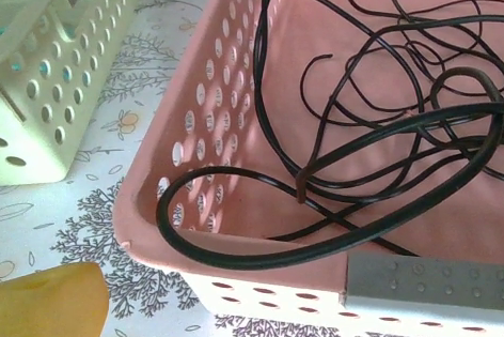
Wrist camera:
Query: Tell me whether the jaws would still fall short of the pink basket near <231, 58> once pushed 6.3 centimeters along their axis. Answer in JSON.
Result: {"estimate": true}
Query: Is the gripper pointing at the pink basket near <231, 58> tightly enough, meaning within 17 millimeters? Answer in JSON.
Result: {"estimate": false}
